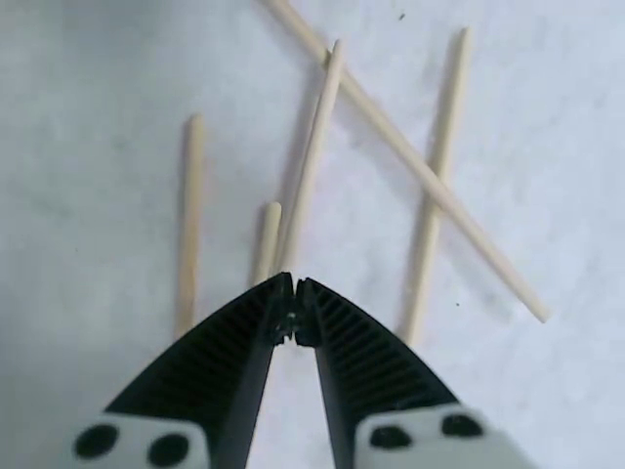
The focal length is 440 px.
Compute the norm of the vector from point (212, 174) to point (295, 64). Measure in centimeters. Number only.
5.0
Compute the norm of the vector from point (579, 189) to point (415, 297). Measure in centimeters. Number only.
7.1
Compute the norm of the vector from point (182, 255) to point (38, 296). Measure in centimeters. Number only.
5.4
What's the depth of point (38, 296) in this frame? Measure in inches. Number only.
6.3
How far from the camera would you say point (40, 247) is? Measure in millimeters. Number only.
160
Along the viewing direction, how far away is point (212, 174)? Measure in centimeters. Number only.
16.1
